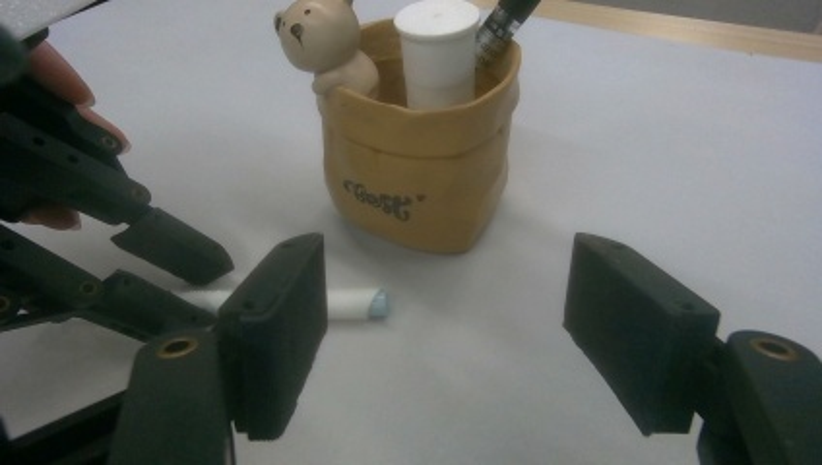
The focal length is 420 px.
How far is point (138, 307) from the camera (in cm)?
14.8
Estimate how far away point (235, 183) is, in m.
0.239
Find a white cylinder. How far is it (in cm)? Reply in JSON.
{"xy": [437, 49], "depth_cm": 12.7}
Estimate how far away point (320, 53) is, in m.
0.138
